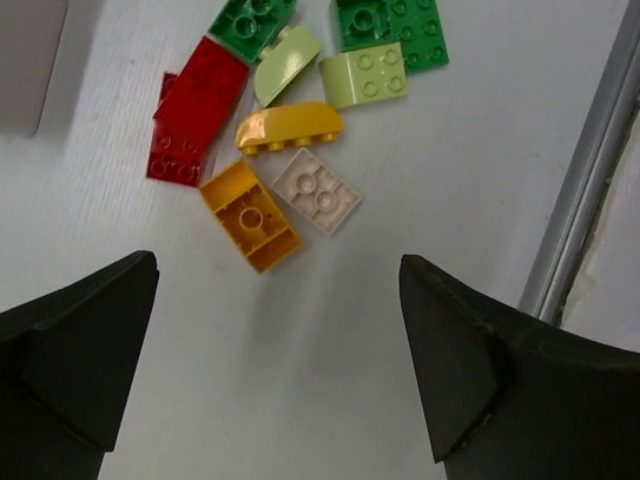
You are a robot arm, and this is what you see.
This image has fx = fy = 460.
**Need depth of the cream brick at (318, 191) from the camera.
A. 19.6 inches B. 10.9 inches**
B

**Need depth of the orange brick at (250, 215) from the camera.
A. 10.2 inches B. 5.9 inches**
A

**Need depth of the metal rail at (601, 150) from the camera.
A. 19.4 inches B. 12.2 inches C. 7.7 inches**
B

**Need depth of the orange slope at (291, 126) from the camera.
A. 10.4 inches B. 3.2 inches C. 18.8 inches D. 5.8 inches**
A

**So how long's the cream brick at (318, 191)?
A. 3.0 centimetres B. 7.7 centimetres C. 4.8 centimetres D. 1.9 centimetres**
C

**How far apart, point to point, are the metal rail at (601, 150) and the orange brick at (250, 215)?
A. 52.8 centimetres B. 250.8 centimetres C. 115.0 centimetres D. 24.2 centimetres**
D

